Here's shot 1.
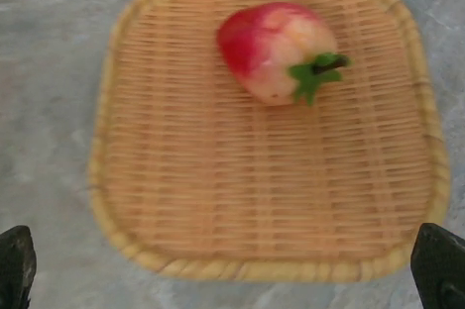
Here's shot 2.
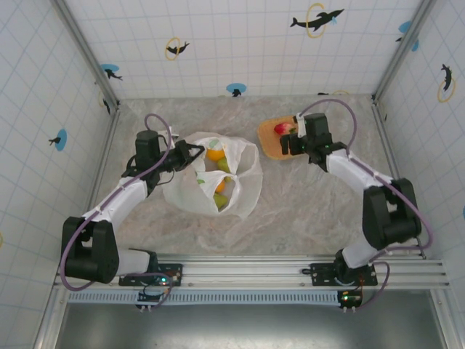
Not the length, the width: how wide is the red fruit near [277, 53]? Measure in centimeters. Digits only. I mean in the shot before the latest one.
5.8
